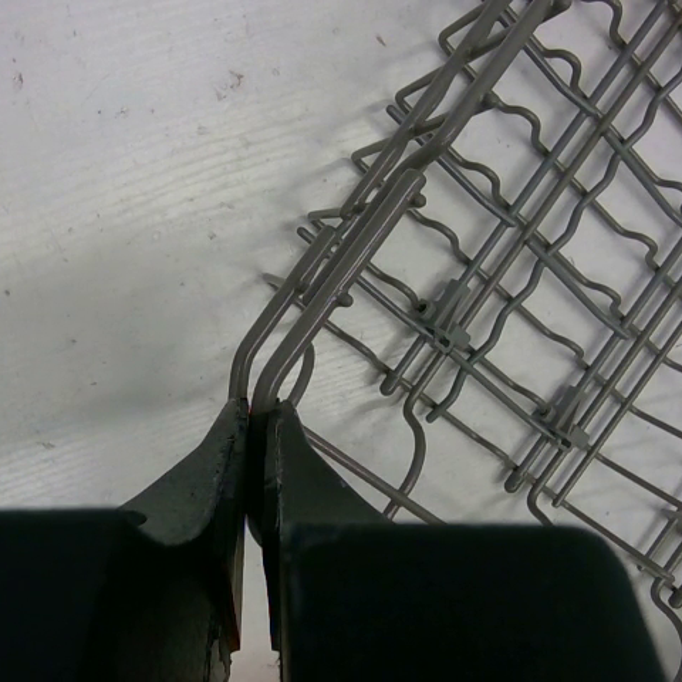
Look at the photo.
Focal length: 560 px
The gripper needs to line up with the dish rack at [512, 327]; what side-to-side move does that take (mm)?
Probably 109 mm right.

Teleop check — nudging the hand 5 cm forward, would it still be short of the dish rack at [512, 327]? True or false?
True.

